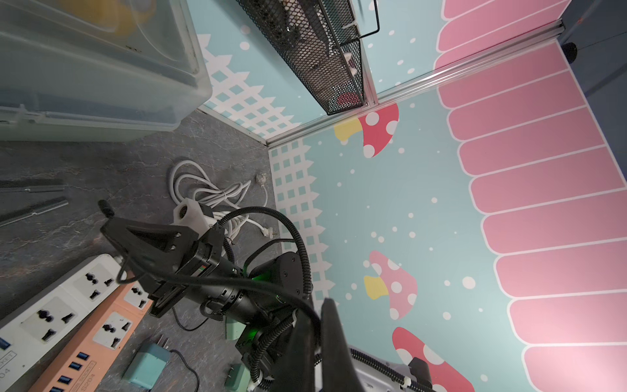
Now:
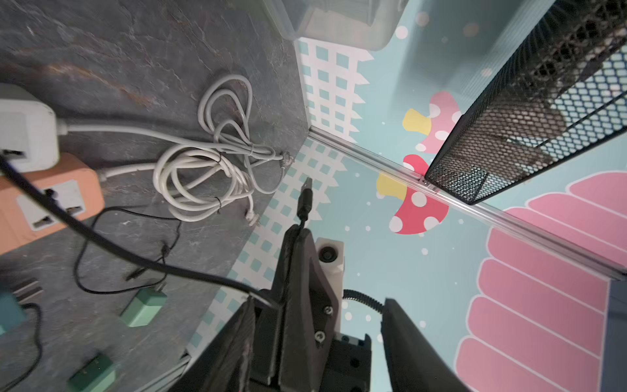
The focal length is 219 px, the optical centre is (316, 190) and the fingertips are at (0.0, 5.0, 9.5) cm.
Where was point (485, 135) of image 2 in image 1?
[310, 71]
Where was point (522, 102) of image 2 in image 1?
[292, 49]
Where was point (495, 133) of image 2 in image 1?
[311, 66]
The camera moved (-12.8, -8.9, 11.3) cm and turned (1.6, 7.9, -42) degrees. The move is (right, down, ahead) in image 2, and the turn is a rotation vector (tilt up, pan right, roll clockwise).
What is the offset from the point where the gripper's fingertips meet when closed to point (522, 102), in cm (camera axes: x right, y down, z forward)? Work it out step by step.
In image 1: (292, 49)
Lens distortion: small
Without the rotation = (292, 49) rotated by (-1.6, -7.9, 42) degrees = (361, 67)
Parallax in x = 361 − 522 = -161 px
Pixels from centre = 361 − 316 = 45 px
Depth = (focal length × move right − pixels from centre × move ahead) ÷ parallax = (219 × (-12.8) − 45 × 11.3) ÷ (-161) = (-2803.2 − 508.5) ÷ (-161) = -3311.7 ÷ (-161) = 20.6 cm
Right of the camera ≈ 19.4 cm
Down from the camera ≈ -7.8 cm
Offset = (right, down, depth) − fingertips = (19.4, -7.8, 20.6) − (0.0, 5.0, 9.5) = (19.4, -12.8, 11.1) cm
Is that point where the fingertips would close? no
